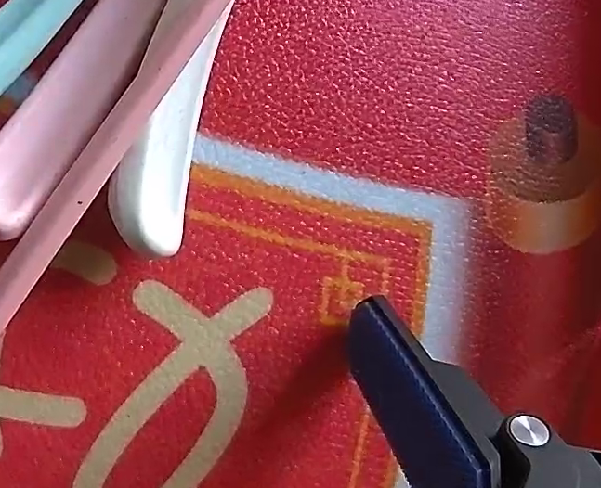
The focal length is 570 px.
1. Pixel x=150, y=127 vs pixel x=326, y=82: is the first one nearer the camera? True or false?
True.
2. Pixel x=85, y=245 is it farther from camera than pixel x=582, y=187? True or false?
False.
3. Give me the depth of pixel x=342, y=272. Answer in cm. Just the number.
12.6
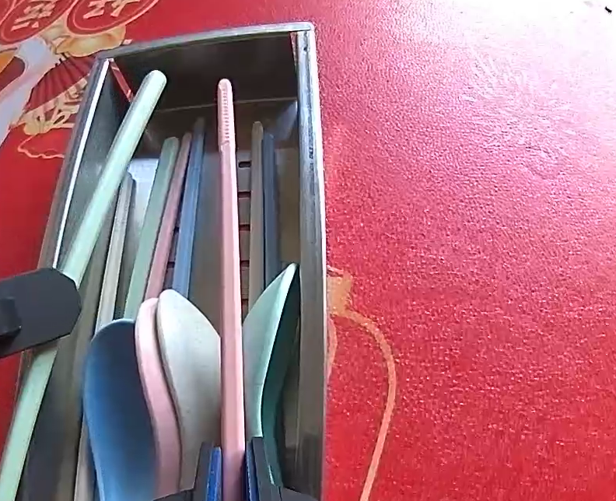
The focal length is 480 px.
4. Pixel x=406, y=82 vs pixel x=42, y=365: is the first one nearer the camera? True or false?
False.
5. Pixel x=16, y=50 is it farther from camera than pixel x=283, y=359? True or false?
True.
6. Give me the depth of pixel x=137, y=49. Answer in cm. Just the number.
19.2
